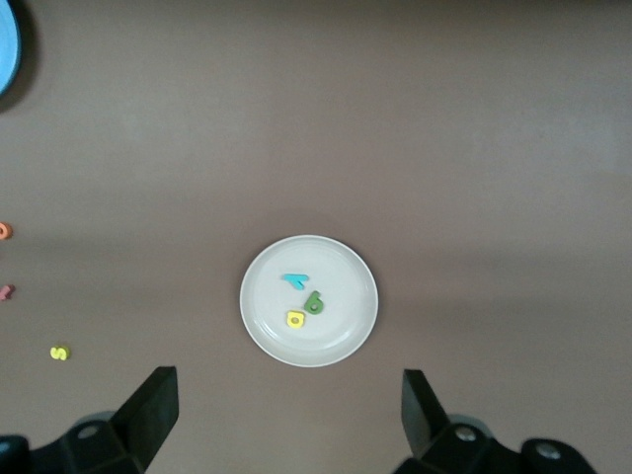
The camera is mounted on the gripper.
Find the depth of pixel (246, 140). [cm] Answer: 53.5 cm
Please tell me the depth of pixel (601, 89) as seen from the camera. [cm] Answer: 50.8 cm
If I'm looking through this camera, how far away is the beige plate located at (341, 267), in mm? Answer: 556 mm
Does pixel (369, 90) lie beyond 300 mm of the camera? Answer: yep
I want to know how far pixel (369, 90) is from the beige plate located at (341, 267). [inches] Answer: 9.8 in
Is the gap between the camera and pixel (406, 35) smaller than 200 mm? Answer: nope
